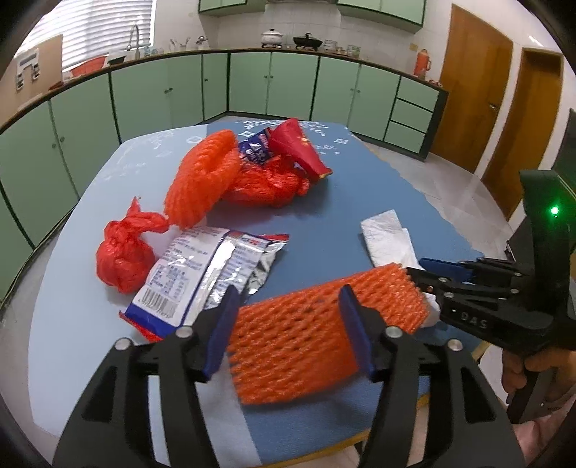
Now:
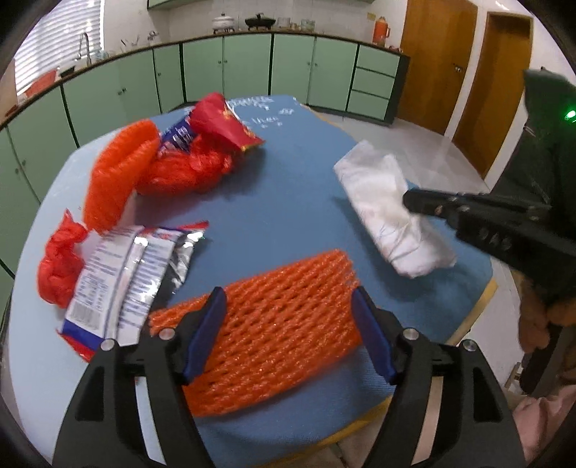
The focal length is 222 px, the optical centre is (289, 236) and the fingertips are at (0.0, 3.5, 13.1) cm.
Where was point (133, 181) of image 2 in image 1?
[226, 187]
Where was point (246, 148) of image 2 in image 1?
[323, 176]
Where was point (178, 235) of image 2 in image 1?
[265, 243]
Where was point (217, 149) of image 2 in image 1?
[294, 171]
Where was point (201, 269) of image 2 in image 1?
[276, 276]
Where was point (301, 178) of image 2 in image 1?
[361, 208]
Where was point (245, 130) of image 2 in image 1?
[319, 158]
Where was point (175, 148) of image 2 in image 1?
[250, 162]
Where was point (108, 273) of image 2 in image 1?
[189, 267]
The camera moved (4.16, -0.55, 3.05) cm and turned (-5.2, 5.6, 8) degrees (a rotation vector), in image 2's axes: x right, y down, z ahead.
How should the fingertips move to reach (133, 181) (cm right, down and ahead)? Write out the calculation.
In image 1: (226, 187)
Lens distortion: too large to triangulate
Depth by eye: about 12.9 cm
Right of the camera: about -11.4 cm
Down from the camera: about -4.0 cm
From the fingertips = (right, down, depth) - fingertips = (-11.4, -4.0, 12.9) - (0.0, 3.5, 13.1) = (-11.4, -7.5, -0.2) cm
If I closed now, would that point be between the fingertips? no
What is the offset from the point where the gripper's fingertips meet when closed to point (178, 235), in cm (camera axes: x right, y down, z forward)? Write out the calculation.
In image 1: (265, 243)
Lens distortion: too large to triangulate
Depth by eye: about 13.9 cm
Right of the camera: about -7.7 cm
Down from the camera: about 0.0 cm
From the fingertips = (right, down, depth) - fingertips = (-7.7, 0.0, 13.9) - (0.0, 3.5, 13.1) = (-7.7, -3.5, 0.8) cm
If I closed now, would that point be between the fingertips? no
